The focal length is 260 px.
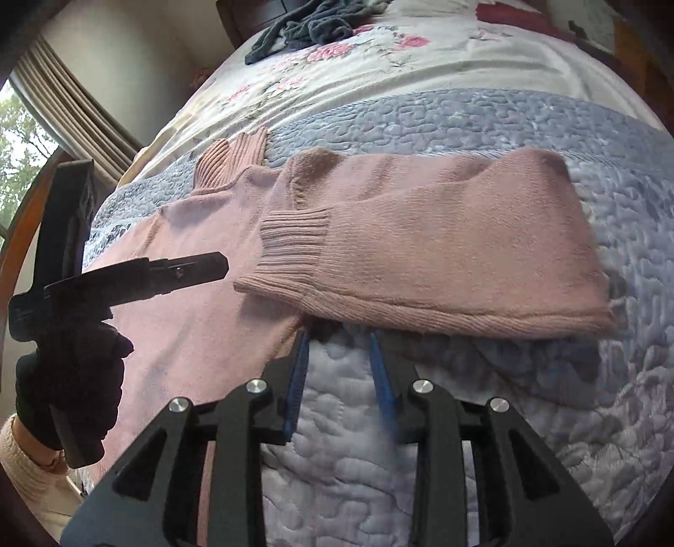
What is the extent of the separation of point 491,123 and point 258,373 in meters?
0.313

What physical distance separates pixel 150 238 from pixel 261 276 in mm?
349

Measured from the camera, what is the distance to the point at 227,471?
4.3 cm

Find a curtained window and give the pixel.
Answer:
(25, 126)

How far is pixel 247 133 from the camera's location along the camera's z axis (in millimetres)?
443

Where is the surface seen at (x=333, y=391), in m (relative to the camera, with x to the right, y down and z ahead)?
(-0.002, 0.067, 0.139)

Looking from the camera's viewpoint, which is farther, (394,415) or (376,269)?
(376,269)

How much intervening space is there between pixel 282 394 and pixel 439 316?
0.084 m

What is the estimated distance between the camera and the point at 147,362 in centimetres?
22.7

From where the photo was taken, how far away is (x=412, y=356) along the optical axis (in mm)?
132

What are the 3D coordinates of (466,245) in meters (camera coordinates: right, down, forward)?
(0.069, -0.017, 0.126)

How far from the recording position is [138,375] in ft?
0.729

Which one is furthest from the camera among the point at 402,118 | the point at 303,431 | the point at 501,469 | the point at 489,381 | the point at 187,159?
the point at 187,159

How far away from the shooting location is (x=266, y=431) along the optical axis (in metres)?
0.062

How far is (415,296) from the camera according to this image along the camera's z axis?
0.429 feet

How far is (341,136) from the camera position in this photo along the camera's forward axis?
292 mm

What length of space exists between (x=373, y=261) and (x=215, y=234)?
0.776 ft

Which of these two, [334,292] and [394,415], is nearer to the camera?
[394,415]
